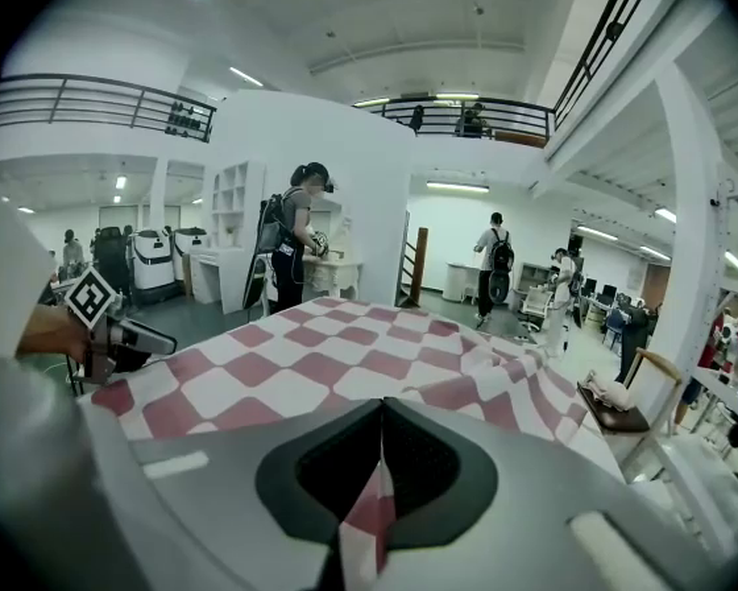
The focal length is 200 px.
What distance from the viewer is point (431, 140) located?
2.75m

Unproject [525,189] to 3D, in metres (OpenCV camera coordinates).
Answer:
(3.038, -2.156, 3.027)

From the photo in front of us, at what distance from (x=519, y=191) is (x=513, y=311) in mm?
2444

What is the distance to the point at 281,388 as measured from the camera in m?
0.26

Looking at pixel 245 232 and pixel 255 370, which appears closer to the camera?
pixel 255 370

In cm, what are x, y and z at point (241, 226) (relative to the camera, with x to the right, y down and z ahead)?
(-170.7, -92.9, 239.8)

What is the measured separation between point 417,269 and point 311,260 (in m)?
2.00

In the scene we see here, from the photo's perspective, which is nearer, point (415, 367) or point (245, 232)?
point (415, 367)

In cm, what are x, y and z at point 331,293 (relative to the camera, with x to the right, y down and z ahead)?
(-30.9, -1.7, 163.2)

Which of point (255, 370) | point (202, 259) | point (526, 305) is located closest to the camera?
point (255, 370)

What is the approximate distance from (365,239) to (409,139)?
1042 millimetres

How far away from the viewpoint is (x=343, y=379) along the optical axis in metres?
0.29

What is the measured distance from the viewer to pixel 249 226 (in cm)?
230.2

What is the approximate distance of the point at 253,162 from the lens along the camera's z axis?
2096 millimetres

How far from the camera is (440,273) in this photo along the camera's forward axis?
408.5 centimetres

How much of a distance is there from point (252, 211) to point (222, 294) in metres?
1.09

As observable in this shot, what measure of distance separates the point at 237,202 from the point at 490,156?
12.269ft

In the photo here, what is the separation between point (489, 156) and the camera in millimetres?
2473

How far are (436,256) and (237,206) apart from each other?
11.932ft

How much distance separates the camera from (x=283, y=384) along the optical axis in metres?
0.27

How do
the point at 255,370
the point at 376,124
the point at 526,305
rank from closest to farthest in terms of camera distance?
the point at 255,370 < the point at 376,124 < the point at 526,305

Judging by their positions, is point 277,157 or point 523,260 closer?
point 277,157

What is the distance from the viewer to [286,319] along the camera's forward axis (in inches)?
18.65
